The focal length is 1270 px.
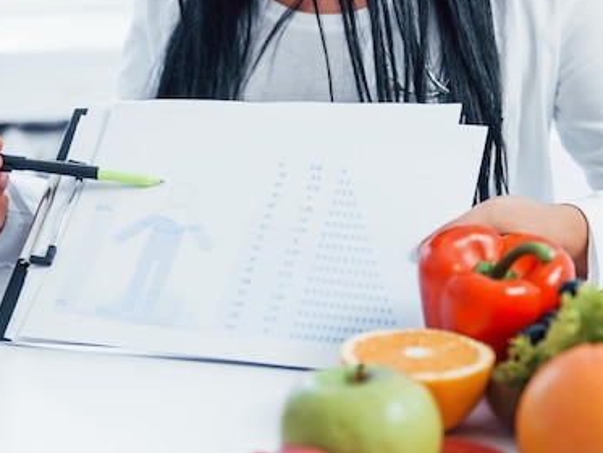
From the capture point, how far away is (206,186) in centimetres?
111

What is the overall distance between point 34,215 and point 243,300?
287mm

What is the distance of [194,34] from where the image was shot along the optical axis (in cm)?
148

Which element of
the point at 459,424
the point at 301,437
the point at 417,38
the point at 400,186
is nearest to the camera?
the point at 301,437

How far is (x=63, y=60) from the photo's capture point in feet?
7.69

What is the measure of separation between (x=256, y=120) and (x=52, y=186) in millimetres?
193

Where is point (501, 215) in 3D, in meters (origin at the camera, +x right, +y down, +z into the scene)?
(0.16, -0.01, 1.03)

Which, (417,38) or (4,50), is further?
(4,50)

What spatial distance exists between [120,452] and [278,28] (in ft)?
2.38

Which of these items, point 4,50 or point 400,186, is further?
point 4,50

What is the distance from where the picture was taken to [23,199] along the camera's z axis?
1289 millimetres

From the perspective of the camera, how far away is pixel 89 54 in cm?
235

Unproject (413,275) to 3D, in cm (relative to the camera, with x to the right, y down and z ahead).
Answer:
(9, 4, 101)

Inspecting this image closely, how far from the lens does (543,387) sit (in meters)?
0.70

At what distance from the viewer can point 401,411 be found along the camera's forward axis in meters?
0.68

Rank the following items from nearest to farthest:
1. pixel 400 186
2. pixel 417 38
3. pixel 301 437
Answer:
pixel 301 437 < pixel 400 186 < pixel 417 38

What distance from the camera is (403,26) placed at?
53.5 inches

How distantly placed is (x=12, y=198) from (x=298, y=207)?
36 centimetres

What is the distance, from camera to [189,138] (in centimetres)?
115

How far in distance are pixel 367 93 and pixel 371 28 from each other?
0.24 ft

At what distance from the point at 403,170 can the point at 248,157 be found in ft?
0.47

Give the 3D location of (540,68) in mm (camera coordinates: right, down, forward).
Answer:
(266, -176, 1404)

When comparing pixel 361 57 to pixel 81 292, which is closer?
pixel 81 292
